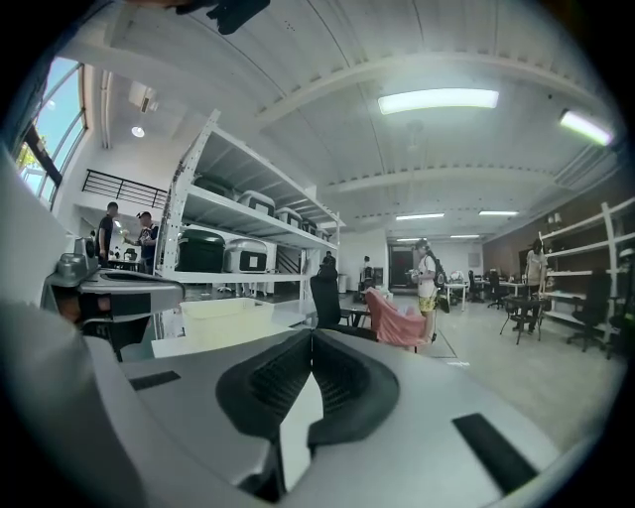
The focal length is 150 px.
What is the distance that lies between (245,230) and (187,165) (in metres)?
0.880

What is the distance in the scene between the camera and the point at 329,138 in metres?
1.755

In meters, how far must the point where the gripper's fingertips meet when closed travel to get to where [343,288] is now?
5.425

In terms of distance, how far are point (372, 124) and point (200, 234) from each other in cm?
217.1

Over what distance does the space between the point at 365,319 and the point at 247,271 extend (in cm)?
246.7

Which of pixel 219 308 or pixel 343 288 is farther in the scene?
pixel 343 288

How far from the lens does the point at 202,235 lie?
0.737 metres

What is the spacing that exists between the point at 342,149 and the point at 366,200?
1.790 metres

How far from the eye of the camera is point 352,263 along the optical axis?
5484 mm

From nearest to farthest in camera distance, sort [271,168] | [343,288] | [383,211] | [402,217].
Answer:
[271,168] < [402,217] < [383,211] < [343,288]

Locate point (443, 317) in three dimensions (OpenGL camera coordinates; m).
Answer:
(3.014, -1.455, -2.760)

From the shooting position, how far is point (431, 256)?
6.378ft

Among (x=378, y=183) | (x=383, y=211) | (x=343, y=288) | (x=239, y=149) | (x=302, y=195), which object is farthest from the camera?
(x=343, y=288)

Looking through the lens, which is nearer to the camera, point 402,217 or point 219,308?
point 219,308

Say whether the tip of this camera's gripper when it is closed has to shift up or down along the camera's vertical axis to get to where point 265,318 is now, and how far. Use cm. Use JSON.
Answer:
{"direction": "down", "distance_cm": 22.1}

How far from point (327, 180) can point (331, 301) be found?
92.89 inches

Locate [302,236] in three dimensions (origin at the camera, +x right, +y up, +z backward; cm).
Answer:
(-13.1, 19.4, -144.6)

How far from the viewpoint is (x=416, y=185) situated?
2.550m

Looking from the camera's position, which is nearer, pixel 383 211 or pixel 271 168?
pixel 271 168

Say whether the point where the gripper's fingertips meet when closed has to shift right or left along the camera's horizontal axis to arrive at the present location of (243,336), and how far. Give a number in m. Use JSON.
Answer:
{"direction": "left", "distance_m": 0.275}

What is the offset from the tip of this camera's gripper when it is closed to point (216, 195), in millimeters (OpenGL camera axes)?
(-520, 377, -577)

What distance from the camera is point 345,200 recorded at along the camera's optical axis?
360.0 centimetres

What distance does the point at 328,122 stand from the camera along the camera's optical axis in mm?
1495

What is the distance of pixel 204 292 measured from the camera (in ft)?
12.330

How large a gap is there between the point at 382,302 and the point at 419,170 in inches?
93.13

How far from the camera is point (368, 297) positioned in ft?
5.696

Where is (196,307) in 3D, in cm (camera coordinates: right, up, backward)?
(-52.3, -22.3, -54.1)
